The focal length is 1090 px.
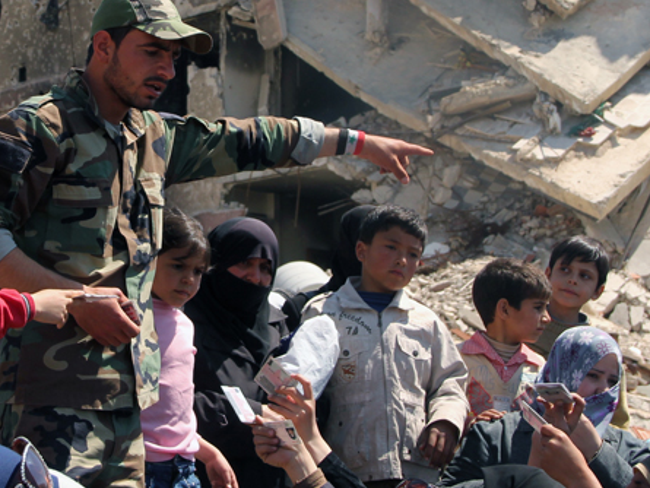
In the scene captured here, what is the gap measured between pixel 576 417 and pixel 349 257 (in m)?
1.67

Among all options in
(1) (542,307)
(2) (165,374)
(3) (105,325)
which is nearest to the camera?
(3) (105,325)

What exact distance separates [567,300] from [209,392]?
5.82 ft

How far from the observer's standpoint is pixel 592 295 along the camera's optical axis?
493cm

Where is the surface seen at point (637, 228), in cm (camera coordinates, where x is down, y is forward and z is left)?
(-18, 1286, -352)

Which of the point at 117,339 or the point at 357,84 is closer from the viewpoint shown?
the point at 117,339

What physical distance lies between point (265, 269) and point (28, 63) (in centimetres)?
1502

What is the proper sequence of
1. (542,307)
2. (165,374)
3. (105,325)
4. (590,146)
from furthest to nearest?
(590,146)
(542,307)
(165,374)
(105,325)

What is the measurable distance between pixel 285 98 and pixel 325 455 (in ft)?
43.8

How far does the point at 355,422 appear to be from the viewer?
3905mm

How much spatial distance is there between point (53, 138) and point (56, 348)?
57 cm

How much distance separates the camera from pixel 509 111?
519 inches

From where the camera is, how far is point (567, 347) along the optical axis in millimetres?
3949

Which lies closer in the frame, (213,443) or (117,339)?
(117,339)

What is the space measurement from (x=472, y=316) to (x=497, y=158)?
8.53 ft

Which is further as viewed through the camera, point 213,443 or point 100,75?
point 213,443

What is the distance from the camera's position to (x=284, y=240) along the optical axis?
1616 cm

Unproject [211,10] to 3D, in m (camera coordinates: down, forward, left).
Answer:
(-3.36, 15.52, 1.64)

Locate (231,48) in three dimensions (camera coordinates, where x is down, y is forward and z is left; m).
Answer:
(-2.79, 15.44, 1.34)

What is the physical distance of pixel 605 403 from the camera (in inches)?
155

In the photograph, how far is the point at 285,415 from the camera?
9.91ft

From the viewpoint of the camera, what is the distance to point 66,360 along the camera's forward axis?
9.48 ft

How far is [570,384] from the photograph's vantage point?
3866 millimetres
